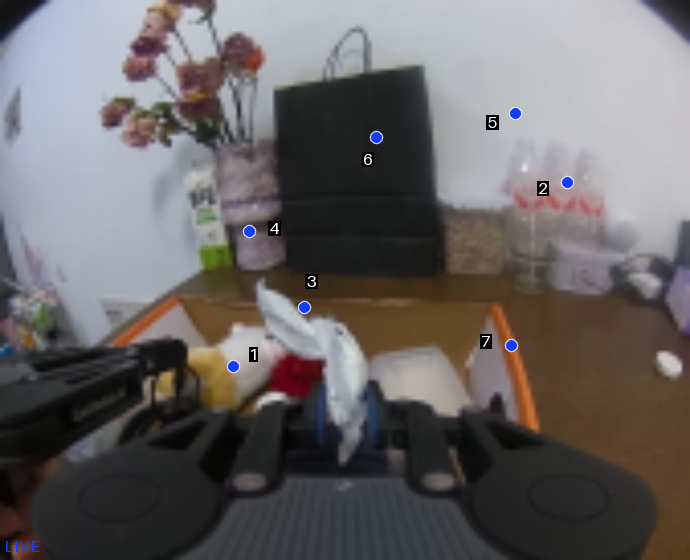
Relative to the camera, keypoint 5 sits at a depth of 16.4 in.
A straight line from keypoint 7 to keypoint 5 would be 18.2 in long.
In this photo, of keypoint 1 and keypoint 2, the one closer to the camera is keypoint 1.
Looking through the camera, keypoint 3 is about 11.6 in away.
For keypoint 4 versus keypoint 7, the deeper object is keypoint 4.
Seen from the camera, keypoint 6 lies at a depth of 16.6 in.
